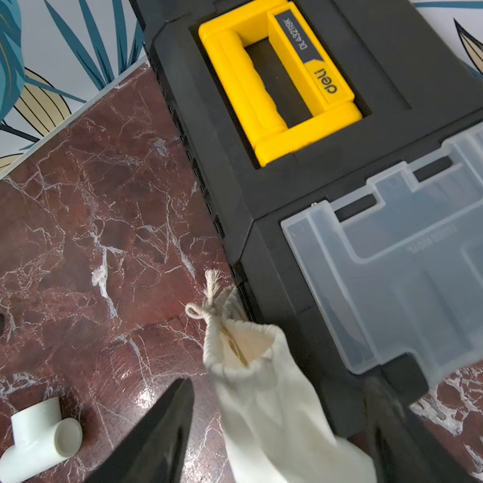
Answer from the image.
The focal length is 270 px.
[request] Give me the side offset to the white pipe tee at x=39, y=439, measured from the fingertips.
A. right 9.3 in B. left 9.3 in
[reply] B
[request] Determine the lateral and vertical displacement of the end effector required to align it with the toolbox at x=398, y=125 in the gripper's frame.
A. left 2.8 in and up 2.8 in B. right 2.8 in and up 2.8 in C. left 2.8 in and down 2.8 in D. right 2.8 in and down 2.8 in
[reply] B
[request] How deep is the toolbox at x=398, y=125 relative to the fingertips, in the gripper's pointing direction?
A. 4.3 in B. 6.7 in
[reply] A
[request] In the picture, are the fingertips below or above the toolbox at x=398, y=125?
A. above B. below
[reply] B
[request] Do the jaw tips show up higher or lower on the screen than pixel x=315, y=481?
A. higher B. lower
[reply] A
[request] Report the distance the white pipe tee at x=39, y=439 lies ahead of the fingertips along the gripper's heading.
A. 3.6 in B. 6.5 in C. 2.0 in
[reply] A
